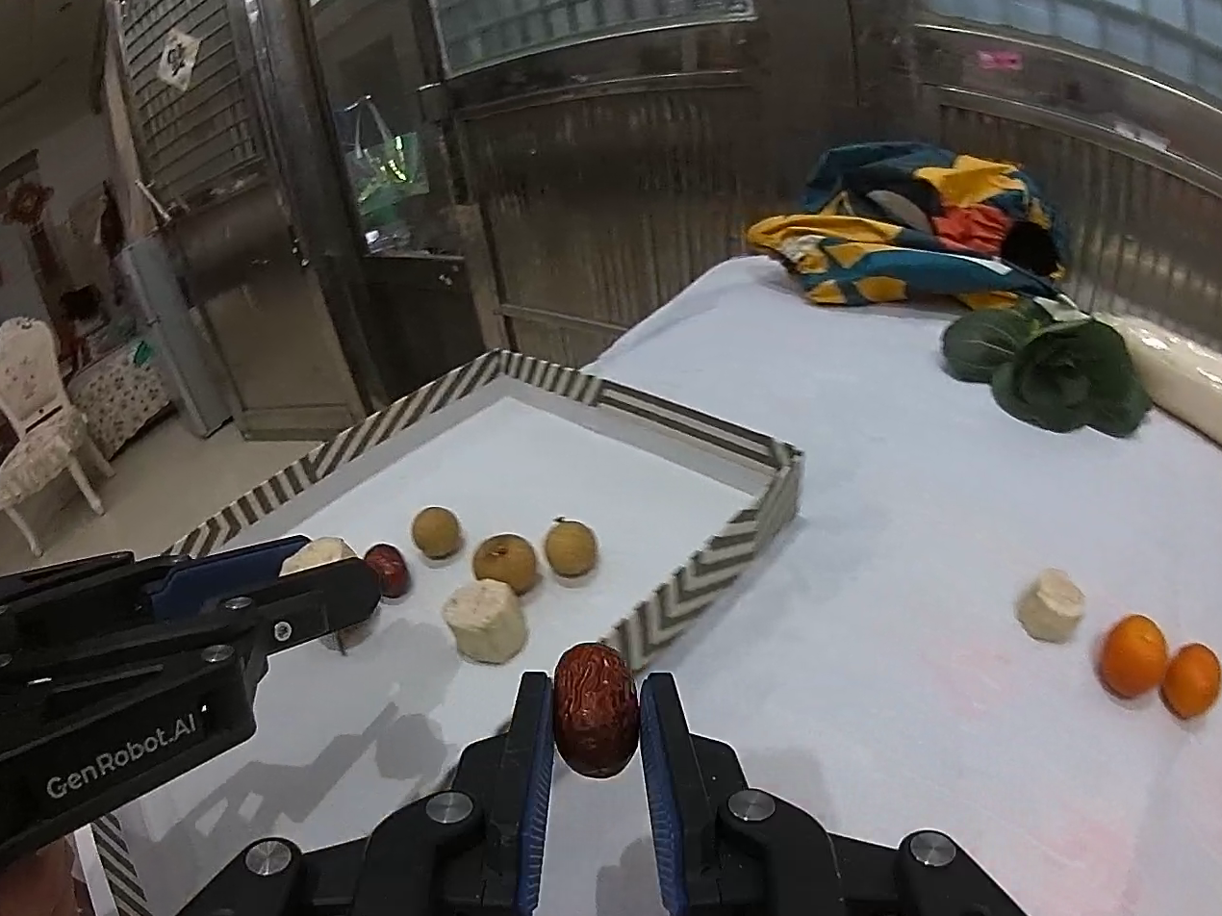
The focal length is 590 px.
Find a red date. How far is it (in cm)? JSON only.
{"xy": [593, 686], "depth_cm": 11.6}
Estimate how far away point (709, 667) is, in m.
0.219
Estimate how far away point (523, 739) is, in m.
0.096
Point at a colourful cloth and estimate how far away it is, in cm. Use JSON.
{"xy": [929, 204], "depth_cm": 43.9}
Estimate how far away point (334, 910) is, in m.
0.062
